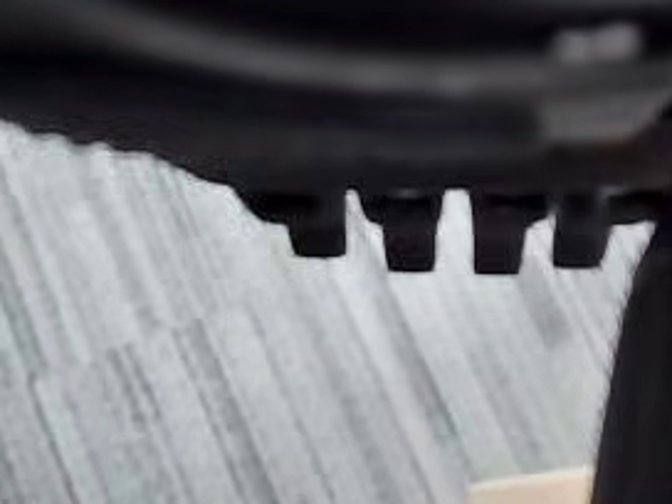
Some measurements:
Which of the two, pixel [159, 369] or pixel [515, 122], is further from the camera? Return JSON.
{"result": "pixel [159, 369]"}

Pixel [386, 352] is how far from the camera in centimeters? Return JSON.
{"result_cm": 50.9}

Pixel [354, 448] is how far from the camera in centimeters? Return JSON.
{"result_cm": 48.4}

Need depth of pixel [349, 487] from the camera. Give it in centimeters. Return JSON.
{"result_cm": 47.5}

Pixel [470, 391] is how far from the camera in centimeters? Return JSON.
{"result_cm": 51.4}

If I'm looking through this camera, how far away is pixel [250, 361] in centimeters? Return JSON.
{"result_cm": 48.8}

